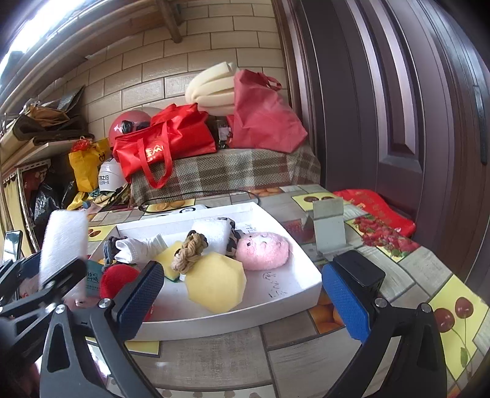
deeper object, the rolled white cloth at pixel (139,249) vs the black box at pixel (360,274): rolled white cloth
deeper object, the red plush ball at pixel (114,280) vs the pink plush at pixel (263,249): pink plush
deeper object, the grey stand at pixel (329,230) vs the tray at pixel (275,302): grey stand
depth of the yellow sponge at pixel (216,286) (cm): 17.9
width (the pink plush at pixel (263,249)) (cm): 7.1
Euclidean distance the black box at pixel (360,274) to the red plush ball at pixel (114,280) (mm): 257
